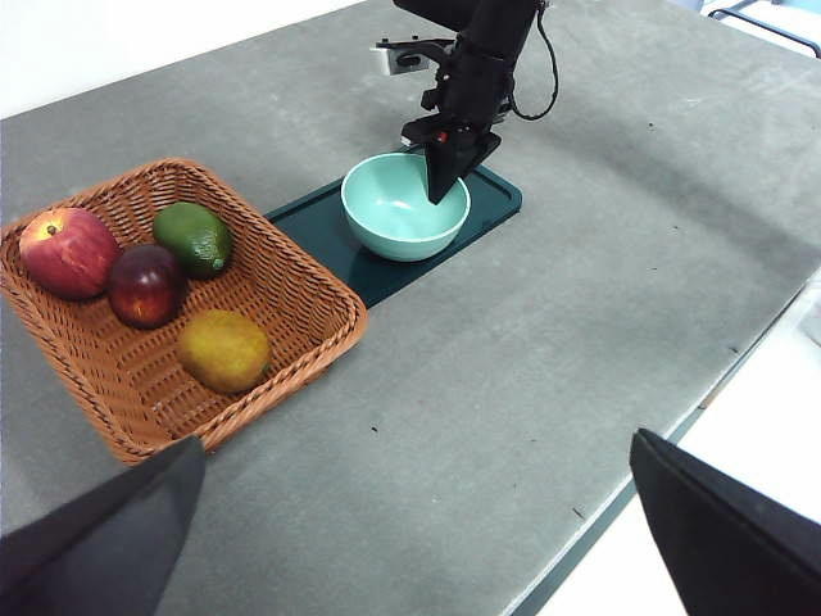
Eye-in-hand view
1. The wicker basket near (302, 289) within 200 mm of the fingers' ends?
No.
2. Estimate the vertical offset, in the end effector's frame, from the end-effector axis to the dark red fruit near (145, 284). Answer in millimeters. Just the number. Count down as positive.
71
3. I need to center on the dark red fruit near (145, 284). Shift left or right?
left
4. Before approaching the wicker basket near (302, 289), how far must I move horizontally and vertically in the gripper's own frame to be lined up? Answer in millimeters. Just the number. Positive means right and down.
(-99, 82)
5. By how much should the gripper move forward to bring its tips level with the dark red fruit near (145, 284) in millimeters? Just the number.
330
